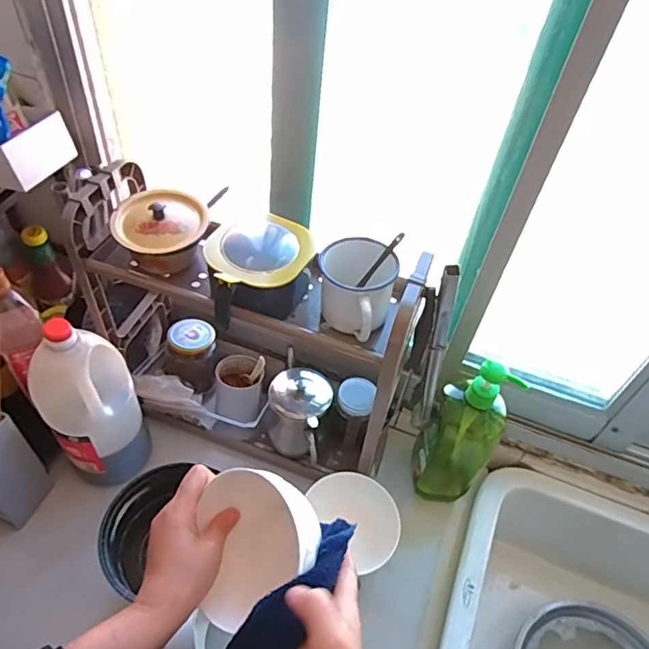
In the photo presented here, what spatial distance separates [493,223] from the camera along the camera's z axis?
0.61 meters

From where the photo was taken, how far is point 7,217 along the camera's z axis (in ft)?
2.62

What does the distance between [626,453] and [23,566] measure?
2.856ft

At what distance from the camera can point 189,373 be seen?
32.88 inches

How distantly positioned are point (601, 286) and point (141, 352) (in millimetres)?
695

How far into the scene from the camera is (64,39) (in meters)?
0.65

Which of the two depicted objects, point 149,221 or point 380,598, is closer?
point 149,221

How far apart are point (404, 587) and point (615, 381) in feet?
1.33

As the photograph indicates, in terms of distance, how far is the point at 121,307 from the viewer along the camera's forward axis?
81.1cm

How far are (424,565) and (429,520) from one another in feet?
0.25

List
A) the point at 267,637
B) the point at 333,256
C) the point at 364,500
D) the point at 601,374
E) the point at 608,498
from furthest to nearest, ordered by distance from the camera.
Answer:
1. the point at 608,498
2. the point at 601,374
3. the point at 364,500
4. the point at 333,256
5. the point at 267,637

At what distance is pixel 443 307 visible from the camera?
0.57m

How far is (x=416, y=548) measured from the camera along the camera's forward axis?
30.45 inches

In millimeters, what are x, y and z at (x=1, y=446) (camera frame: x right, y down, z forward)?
(-400, 154, 642)

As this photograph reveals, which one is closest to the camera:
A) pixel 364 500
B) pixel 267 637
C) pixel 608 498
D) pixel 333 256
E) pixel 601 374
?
pixel 267 637

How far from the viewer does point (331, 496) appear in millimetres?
679

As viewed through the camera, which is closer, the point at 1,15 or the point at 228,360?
the point at 1,15

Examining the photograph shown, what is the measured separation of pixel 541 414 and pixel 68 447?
65.9 centimetres

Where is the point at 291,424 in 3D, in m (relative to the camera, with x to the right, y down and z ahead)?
(-0.050, 0.152, 0.784)

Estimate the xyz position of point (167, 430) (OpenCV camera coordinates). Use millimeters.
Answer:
(-244, 168, 813)

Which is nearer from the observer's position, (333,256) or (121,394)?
(333,256)

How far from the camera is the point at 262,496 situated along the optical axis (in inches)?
19.34

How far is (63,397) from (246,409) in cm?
29.5
